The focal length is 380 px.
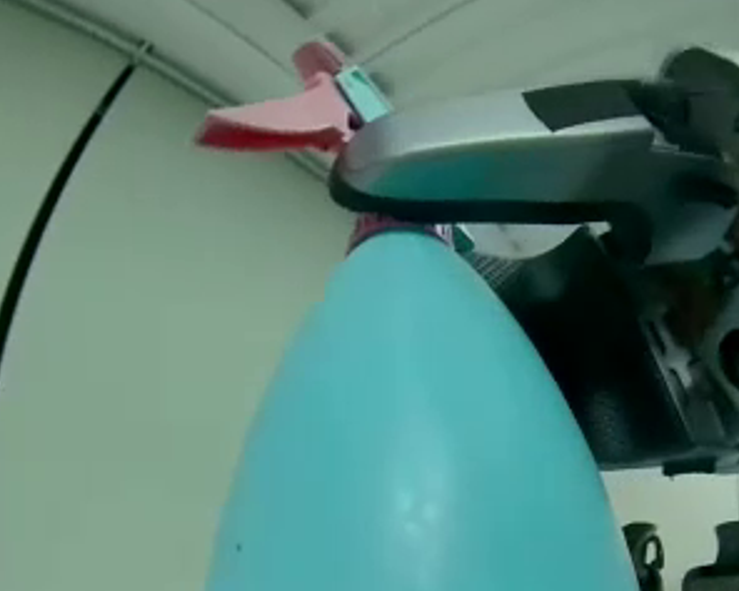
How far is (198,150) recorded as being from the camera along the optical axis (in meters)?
1.39

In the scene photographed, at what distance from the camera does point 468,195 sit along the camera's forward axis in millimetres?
93

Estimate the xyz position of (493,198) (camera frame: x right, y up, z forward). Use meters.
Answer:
(0.029, 0.025, 0.093)

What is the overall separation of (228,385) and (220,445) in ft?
0.65

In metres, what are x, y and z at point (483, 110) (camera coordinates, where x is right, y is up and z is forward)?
(0.026, 0.046, 0.091)

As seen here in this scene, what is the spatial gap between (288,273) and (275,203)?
0.975 feet

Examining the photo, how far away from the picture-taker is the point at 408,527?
0.178ft

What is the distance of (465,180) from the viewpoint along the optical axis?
0.09 m

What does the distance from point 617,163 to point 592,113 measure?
13 millimetres

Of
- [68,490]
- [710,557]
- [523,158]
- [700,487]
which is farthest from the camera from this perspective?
[700,487]

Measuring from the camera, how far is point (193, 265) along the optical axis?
1.25 m

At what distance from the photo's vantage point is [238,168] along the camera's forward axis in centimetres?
150.6

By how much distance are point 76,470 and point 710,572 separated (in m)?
1.93

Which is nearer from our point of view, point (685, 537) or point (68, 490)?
point (68, 490)

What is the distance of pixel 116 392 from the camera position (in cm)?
94.2

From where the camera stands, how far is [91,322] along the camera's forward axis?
0.96 meters

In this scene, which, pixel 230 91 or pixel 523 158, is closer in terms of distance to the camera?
pixel 523 158

